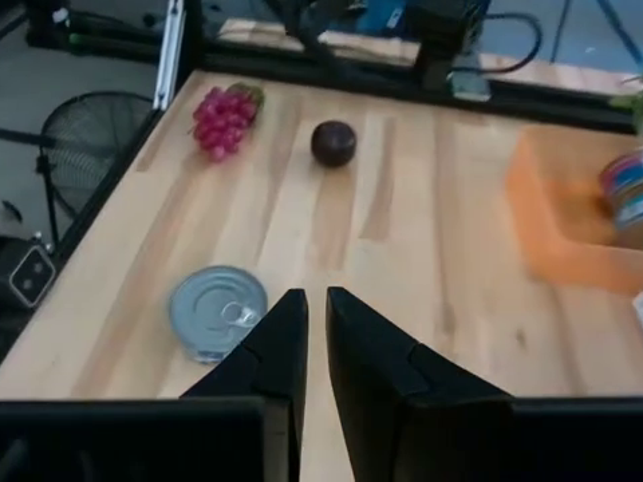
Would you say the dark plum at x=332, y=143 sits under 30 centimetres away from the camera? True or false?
false

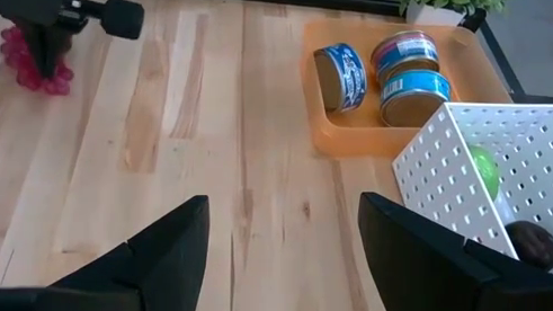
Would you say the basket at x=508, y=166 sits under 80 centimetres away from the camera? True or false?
true

